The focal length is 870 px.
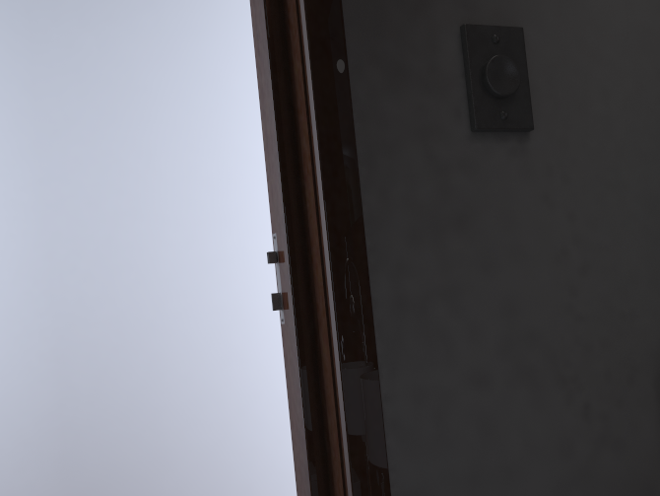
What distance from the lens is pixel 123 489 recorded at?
8.51ft

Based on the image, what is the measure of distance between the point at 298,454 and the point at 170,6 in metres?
1.94

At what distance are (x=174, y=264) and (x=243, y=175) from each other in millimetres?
373

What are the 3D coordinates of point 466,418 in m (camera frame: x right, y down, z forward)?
(0.20, 0.25, 1.27)

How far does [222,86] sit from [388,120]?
5.52ft

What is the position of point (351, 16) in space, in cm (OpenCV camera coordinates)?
(3, -33, 127)

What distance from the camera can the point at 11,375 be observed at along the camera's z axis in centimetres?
252

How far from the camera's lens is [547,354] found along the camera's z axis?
1332 mm

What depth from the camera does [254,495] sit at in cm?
274

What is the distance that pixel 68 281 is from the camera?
261 centimetres

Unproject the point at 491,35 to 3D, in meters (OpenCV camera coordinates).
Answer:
(0.25, -0.33, 1.35)

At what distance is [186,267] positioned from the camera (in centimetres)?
275

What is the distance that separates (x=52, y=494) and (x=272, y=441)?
0.68 metres

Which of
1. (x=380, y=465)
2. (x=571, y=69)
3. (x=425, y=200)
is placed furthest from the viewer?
(x=571, y=69)

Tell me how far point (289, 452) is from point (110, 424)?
572 mm

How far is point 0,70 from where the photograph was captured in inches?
103

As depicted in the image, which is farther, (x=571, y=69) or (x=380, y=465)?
(x=571, y=69)

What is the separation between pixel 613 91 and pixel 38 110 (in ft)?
5.90

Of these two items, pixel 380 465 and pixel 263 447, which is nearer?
pixel 380 465

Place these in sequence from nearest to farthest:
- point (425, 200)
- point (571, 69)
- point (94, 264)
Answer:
point (425, 200)
point (571, 69)
point (94, 264)

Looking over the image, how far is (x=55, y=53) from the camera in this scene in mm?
2680

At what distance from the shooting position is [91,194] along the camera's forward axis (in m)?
2.67
